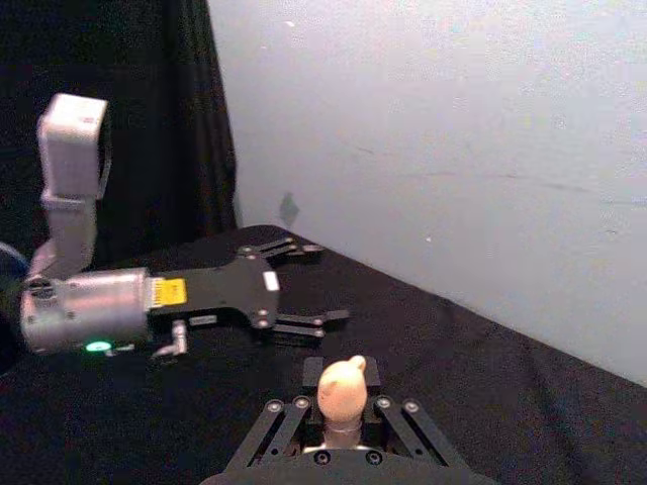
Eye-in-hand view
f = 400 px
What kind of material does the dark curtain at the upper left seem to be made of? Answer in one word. Fabric
Can you tell how far the spot at (342, 386) is from the camera? Tell me briefly. It's about 127 mm away.
Of the spot at pixel (51, 76) and the spot at pixel (470, 202), is the latter farther from the camera? No
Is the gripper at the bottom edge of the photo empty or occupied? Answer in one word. Occupied
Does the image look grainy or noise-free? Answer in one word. Grainy
